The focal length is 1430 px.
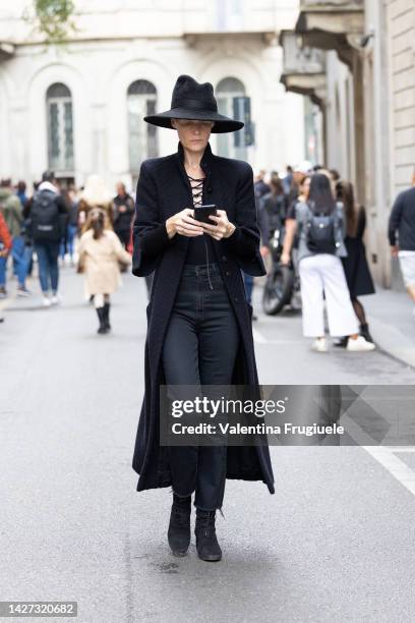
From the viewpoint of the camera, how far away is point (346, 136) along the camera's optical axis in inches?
1228

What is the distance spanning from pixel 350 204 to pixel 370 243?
11489mm

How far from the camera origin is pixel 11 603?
5.12m

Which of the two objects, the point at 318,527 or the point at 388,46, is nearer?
the point at 318,527

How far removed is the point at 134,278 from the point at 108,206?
11050 millimetres

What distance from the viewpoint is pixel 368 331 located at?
1470 cm

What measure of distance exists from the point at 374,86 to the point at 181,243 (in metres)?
19.2

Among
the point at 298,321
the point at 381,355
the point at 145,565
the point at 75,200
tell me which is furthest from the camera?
the point at 75,200

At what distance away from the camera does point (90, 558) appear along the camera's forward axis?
5.79 meters

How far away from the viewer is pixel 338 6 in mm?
25594

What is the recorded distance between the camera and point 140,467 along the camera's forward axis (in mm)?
5898

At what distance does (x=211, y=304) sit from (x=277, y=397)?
15.4ft

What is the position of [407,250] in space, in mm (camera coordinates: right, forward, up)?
(2075, 14867, 628)

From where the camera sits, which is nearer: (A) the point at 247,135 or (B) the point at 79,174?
(A) the point at 247,135

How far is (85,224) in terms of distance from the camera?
651 inches

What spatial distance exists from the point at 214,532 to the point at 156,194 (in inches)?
54.5

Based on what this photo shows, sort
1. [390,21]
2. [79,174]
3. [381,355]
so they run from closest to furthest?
[381,355], [390,21], [79,174]

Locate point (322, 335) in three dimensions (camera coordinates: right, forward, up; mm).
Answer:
(1113, 13805, -230)

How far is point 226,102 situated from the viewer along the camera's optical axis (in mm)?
47312

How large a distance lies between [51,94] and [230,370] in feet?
142

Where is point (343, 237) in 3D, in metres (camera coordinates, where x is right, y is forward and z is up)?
(1.29, 13.63, 0.70)

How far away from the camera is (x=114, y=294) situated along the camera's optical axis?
914 inches

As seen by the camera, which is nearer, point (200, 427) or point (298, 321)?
point (200, 427)
